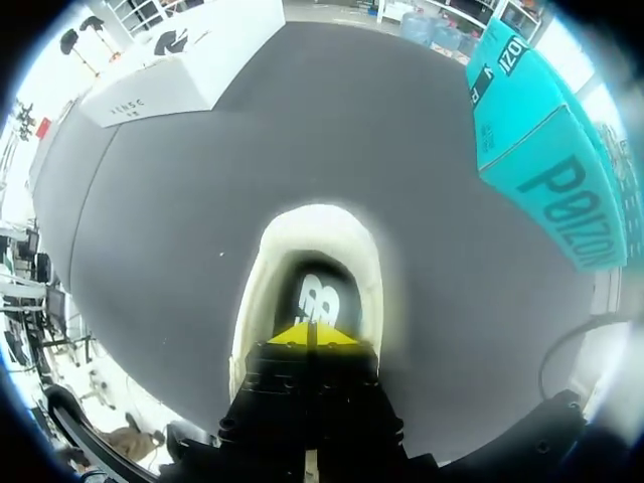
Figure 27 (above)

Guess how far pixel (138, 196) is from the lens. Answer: About 20.4cm
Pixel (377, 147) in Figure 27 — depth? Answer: About 19.7cm
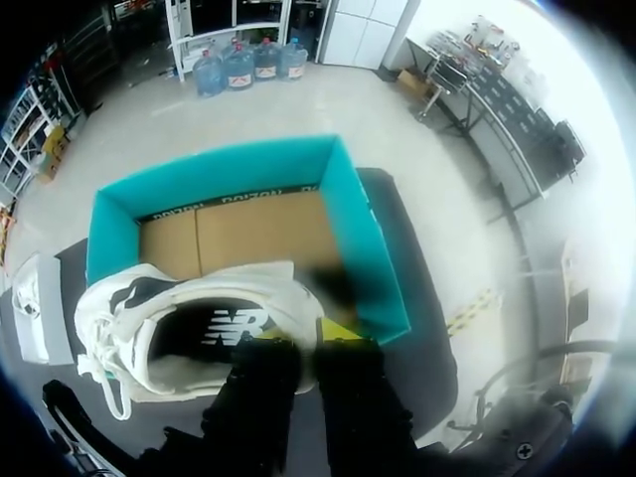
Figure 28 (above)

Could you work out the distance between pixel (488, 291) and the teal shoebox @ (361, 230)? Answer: About 188.5cm
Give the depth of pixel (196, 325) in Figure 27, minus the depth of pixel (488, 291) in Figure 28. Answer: -114.7cm
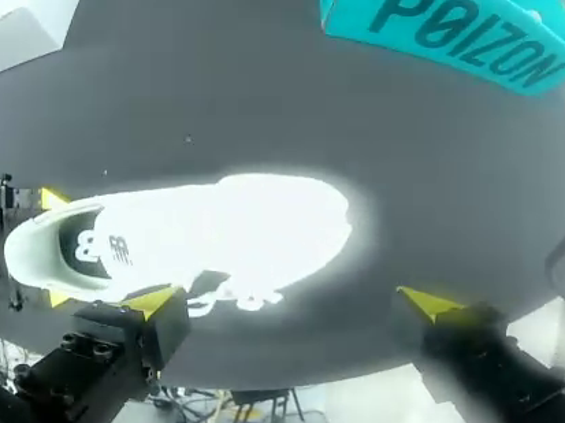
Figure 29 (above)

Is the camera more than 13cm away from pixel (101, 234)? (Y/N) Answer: Y
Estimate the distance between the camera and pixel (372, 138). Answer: About 30.0cm
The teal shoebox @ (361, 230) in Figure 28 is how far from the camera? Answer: About 28.6cm
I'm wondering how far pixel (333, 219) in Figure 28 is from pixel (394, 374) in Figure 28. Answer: About 33.1cm
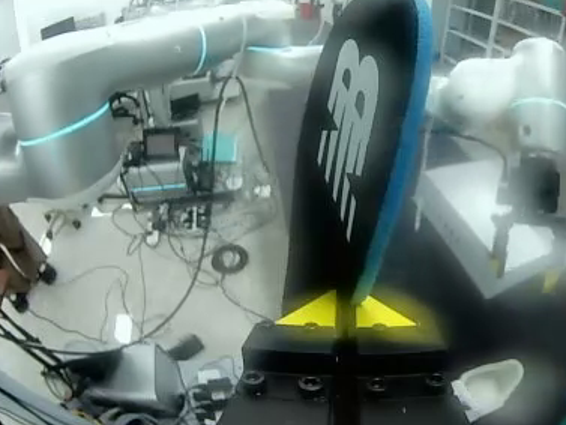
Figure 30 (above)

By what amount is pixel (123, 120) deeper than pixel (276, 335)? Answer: About 299.2cm
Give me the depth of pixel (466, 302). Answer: About 59.2cm
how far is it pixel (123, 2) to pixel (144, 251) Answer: About 358.4cm
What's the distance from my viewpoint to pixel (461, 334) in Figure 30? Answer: About 54.2cm
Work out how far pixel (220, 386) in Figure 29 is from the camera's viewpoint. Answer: About 27.0cm
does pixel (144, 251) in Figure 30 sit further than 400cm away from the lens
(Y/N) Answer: N
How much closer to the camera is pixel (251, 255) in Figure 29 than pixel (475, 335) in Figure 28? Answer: 96.4cm
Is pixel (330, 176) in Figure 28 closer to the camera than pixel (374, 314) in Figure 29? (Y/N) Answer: N
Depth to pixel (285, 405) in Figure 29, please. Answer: About 89.6cm
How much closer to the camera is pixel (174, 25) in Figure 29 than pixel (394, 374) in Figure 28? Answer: 5.4cm
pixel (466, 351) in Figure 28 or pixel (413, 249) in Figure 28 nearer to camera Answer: Pixel (413, 249) in Figure 28
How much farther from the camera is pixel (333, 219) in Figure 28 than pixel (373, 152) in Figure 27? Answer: 18.2cm
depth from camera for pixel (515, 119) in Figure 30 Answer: About 35.3cm
